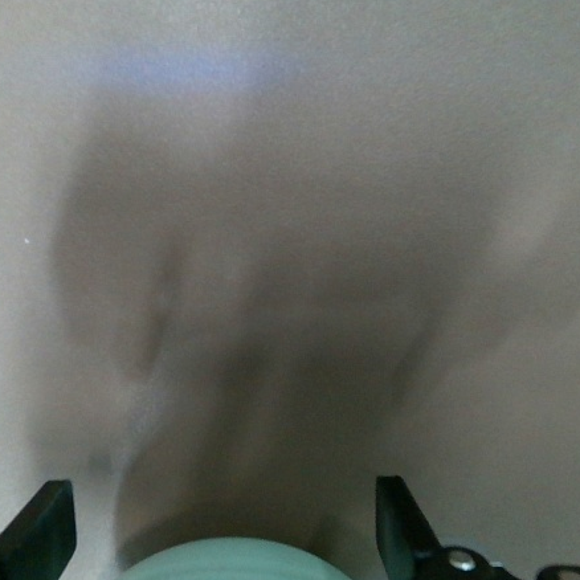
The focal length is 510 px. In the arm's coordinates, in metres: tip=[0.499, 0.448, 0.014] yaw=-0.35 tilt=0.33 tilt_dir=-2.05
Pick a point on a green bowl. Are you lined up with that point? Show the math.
Green bowl: at (219, 574)
Going straight down, the gripper lands at: (231, 453)
Gap right in the picture ~ -0.002 m
Gap up in the picture ~ -0.016 m
Picture right, in the arm's axes = (cos(yaw), sin(yaw)) = (cos(-0.35), sin(-0.35)) = (0.939, -0.343)
Picture up, in the arm's axes = (-sin(yaw), cos(yaw)) = (0.343, 0.939)
Move = gap right * picture right + gap up * picture up = -0.002 * (0.939, -0.343) + (-0.016) * (0.343, 0.939) = (-0.007, -0.014) m
Target = tip + move = (0.499, 0.448) + (-0.007, -0.014) = (0.492, 0.434) m
Distance to move = sqrt((-0.007)**2 + (-0.014)**2) = 0.016 m
Lined up (within 0.02 m)? 0.016 < 0.02, so yes
